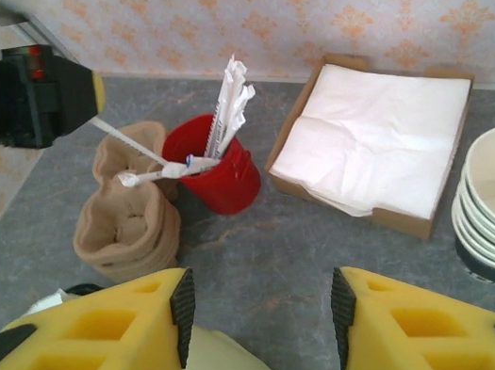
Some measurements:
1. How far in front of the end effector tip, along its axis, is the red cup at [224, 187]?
around 0.326 m
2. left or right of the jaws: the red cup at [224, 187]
left
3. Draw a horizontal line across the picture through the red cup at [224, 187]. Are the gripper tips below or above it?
below
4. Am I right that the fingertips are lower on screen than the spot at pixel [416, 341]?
no
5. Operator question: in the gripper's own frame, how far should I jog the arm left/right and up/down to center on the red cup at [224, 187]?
left 0.046 m and down 0.178 m
